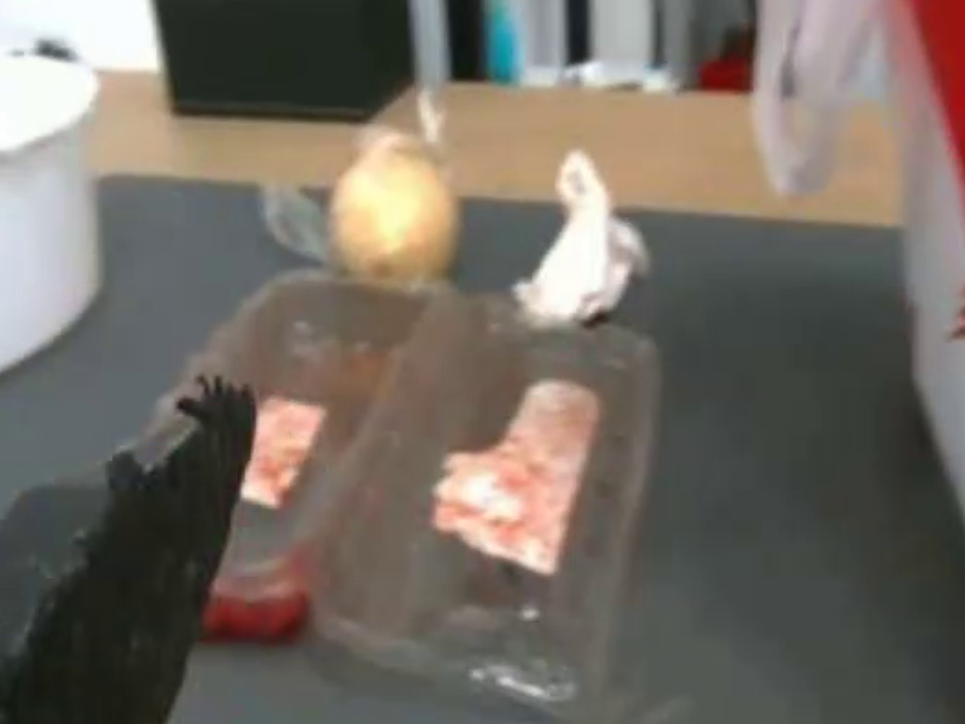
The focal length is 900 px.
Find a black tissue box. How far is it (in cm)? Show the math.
Pixel: (262, 41)
Edges: (159, 34), (411, 34)
Apparent span = 411 - 159 = 252 px
True span ≈ 22.5 cm
Depth = focal length * true span / apparent span = 900 * 22.5 / 252 = 80.4 cm
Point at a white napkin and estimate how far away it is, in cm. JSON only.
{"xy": [593, 256], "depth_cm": 49.9}
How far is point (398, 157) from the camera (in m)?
0.530
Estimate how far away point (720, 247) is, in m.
0.572
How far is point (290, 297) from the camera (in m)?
0.489
